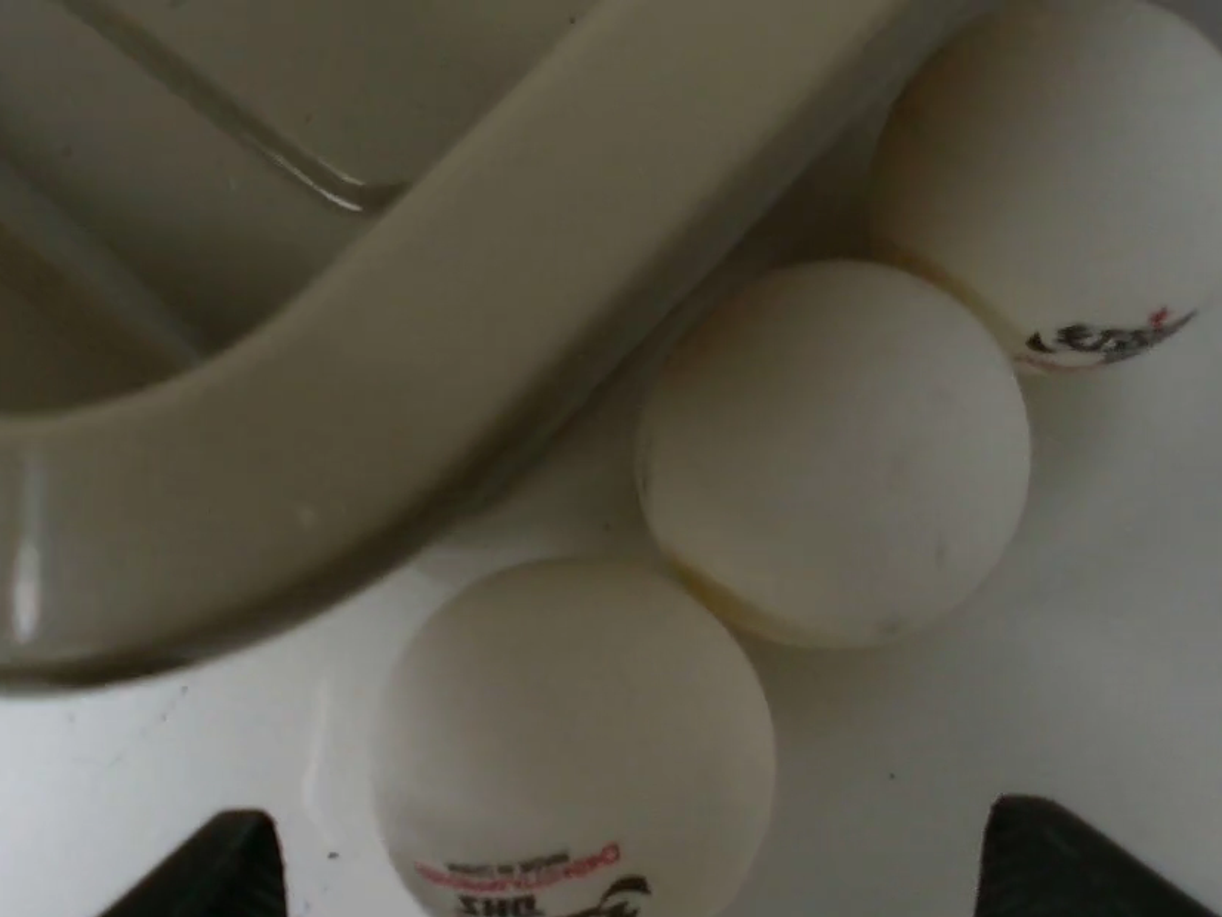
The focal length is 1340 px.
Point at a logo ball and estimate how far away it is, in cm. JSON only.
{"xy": [568, 740], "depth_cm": 11.8}
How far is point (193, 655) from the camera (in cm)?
6.9
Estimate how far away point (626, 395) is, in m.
0.169
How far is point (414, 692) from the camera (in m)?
0.124
